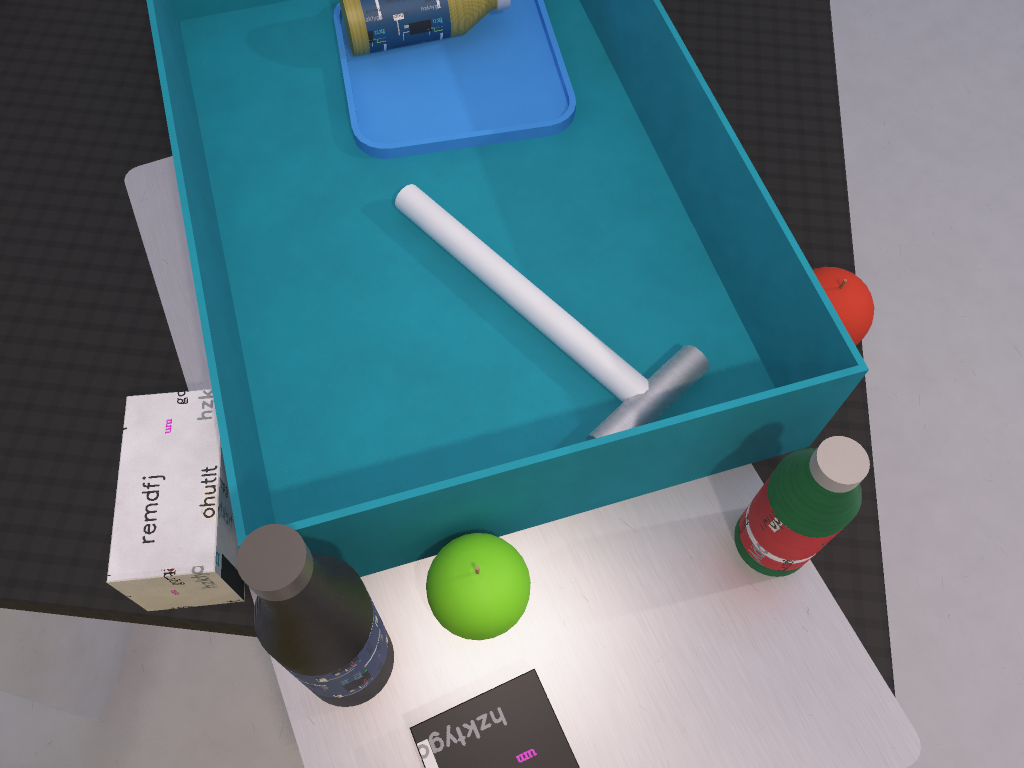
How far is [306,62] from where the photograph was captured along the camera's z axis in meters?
0.84

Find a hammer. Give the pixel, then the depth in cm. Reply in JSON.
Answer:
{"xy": [560, 323], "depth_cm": 67.8}

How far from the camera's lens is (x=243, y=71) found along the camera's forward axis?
0.83 metres

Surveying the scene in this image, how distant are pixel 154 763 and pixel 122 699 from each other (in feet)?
0.35

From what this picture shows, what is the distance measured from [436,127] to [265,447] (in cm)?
33.8

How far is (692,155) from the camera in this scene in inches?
28.43

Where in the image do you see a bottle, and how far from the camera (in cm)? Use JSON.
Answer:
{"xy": [802, 506], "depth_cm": 52.3}

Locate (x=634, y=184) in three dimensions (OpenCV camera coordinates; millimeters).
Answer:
(109, -177, 778)

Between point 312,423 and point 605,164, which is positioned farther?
point 605,164

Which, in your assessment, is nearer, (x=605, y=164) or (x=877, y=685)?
(x=877, y=685)

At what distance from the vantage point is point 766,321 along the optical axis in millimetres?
669

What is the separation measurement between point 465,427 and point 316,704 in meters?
0.22

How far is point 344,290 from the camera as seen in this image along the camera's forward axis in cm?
71.9

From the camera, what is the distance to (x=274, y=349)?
692mm

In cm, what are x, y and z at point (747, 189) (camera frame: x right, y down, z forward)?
(17.3, -14.3, 64.4)

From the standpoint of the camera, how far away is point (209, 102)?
2.673 feet

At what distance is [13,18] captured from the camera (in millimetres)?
868

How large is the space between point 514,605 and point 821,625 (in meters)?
0.22

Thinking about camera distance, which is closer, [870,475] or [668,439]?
[668,439]
